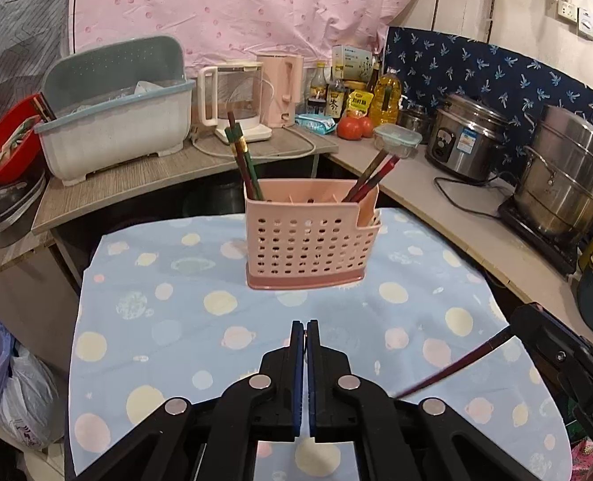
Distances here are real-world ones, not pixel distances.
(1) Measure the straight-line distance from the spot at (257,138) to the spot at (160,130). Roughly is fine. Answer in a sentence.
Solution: The spot at (160,130) lies at a distance from the spot at (257,138) of about 0.26 m.
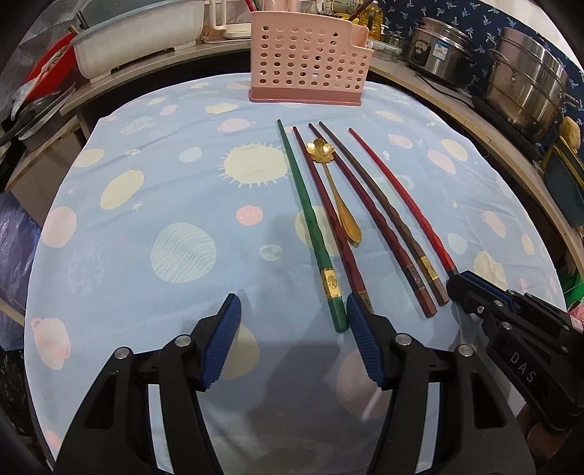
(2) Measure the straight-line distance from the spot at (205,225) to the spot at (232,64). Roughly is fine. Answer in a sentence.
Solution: The spot at (232,64) lies at a distance from the spot at (205,225) of about 0.61 m.
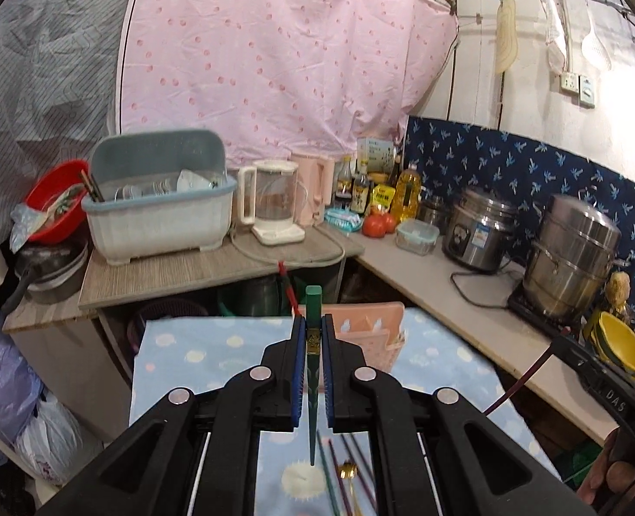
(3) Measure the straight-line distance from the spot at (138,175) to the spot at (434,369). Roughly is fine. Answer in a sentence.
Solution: The spot at (434,369) lies at a distance from the spot at (138,175) of about 0.92 m.
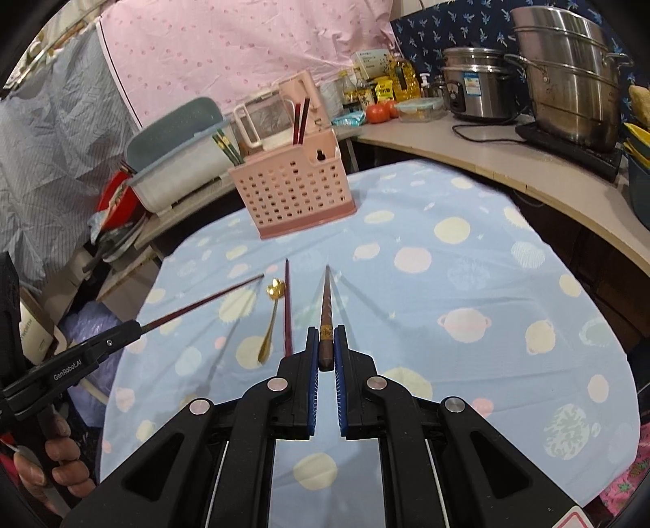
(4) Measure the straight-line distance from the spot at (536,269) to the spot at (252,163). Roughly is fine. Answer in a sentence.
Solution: The spot at (252,163) lies at a distance from the spot at (536,269) of about 0.42 m.
